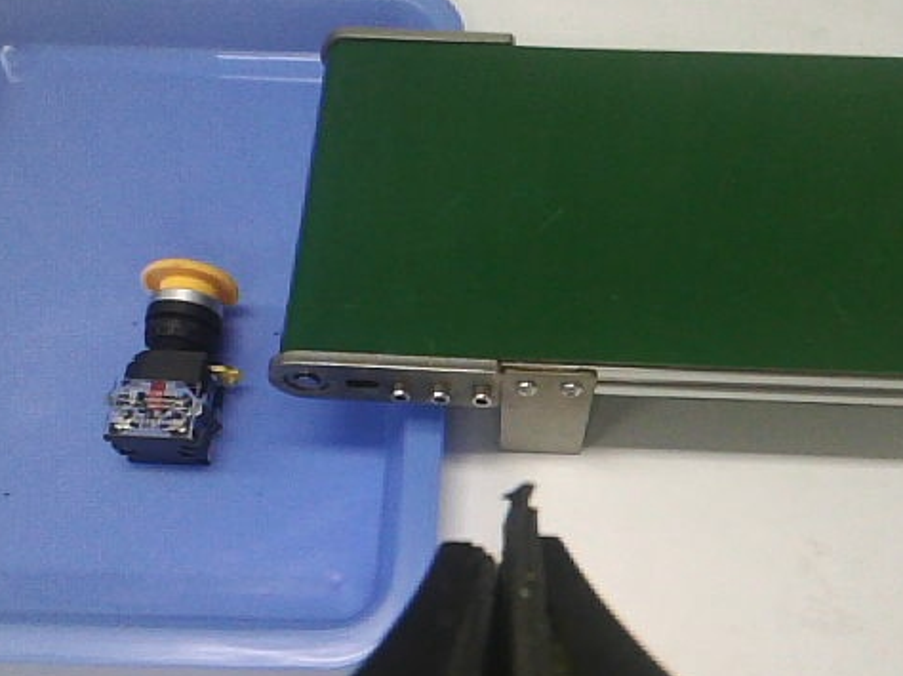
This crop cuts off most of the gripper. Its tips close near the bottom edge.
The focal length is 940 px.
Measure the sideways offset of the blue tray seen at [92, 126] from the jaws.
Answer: left: 18.4 centimetres
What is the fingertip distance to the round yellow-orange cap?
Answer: 29.2 centimetres
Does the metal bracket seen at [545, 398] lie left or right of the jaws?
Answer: right
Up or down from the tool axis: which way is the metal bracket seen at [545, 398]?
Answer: down
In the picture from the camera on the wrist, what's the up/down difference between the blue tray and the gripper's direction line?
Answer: up: 3.2 centimetres
